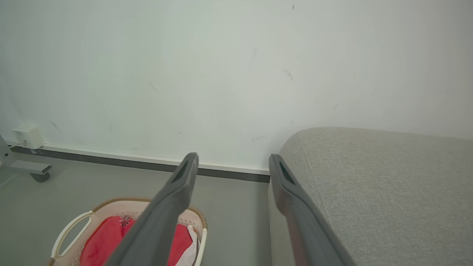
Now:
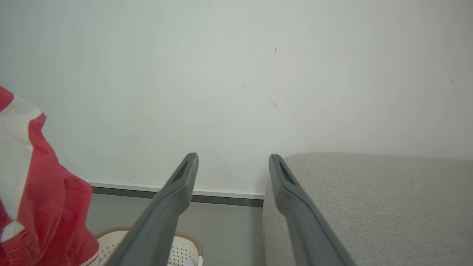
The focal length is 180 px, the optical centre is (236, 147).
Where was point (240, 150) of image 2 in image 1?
[248, 124]
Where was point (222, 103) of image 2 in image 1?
[230, 70]
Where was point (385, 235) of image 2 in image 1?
[409, 217]
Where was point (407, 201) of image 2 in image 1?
[433, 182]
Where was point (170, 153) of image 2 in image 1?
[175, 124]
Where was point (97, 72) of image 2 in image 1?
[95, 33]
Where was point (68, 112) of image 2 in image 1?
[67, 79]
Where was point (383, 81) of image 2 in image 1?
[413, 49]
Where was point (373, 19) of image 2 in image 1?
out of view
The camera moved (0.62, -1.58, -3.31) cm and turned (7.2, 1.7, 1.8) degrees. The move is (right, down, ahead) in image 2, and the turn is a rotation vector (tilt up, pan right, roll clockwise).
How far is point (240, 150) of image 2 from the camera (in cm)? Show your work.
In image 1: (248, 124)
Lens distortion: small
Corrected for the turn = (248, 124) rotated by (-7.2, -1.7, -1.8) degrees = (242, 146)
Parallax in y = 146 - 150 = -4 px, too small to triangulate
Depth ≈ 66.6 cm
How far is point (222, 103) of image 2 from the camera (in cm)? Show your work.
In image 1: (230, 70)
Lens distortion: small
Corrected for the turn = (230, 70) rotated by (-7.2, -1.7, -1.8) degrees = (223, 96)
Parallax in y = 96 - 103 = -7 px, too small to triangulate
Depth ≈ 59.4 cm
